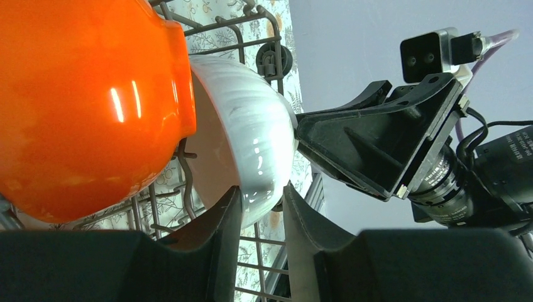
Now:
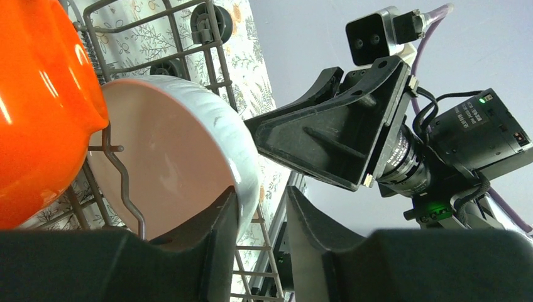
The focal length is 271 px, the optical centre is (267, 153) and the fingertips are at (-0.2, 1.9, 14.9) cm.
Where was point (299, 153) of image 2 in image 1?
[336, 151]
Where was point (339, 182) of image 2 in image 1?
[372, 186]
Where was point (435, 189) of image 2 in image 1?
[476, 219]
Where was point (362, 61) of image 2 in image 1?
[413, 78]
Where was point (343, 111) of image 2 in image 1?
[386, 118]
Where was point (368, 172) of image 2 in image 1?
[403, 182]
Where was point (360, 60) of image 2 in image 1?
[410, 77]
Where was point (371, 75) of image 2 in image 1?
[420, 88]
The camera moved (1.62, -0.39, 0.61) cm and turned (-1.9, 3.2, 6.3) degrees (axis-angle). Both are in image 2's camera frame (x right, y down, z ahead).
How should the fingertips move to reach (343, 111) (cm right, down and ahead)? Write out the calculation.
Same point in image 1: (386, 118)
Lens distortion: small
Corrected for the turn = (386, 118) rotated by (1.9, -3.2, -6.3) degrees = (364, 98)
Disparity in x = 364 - 343 = 21 px
Pixels from centre = 364 - 267 = 97 px
Depth = (focal length · move right - pixels from centre · move ahead) / disparity = (271 · 1.62 - 97 · 0.61) / 21 = (439.02 - 59.17) / 21 = 379.85 / 21 = 18.1 cm
Right of the camera = (x - centre x) · depth / focal length = (343 - 267) · 18.1 / 271 = 5.1 cm
Down from the camera = (y - centre y) · depth / focal length = (111 - 153) · 18.1 / 271 = -2.8 cm
From the fingertips = (right, down, depth) - fingertips = (5.1, -2.8, 18.1) - (-0.2, 1.9, 14.9) = (5.3, -4.7, 3.2) cm
Would the fingertips close on that exact spot? no
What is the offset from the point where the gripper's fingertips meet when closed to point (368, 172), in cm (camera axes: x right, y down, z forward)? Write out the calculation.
Same point in image 1: (403, 182)
Lens distortion: small
Corrected for the turn = (403, 182) rotated by (1.9, -3.2, -6.3) degrees = (386, 158)
Disparity in x = 386 - 368 = 18 px
Pixels from centre = 386 - 267 = 119 px
Depth = (focal length · move right - pixels from centre · move ahead) / disparity = (271 · 1.62 - 119 · 0.61) / 18 = (439.02 - 72.59) / 18 = 366.43 / 18 = 20.4 cm
Right of the camera = (x - centre x) · depth / focal length = (368 - 267) · 20.4 / 271 = 7.6 cm
Down from the camera = (y - centre y) · depth / focal length = (172 - 153) · 20.4 / 271 = 1.4 cm
From the fingertips = (right, down, depth) - fingertips = (7.6, 1.4, 20.4) - (-0.2, 1.9, 14.9) = (7.8, -0.5, 5.5) cm
Would the fingertips close on that exact spot? no
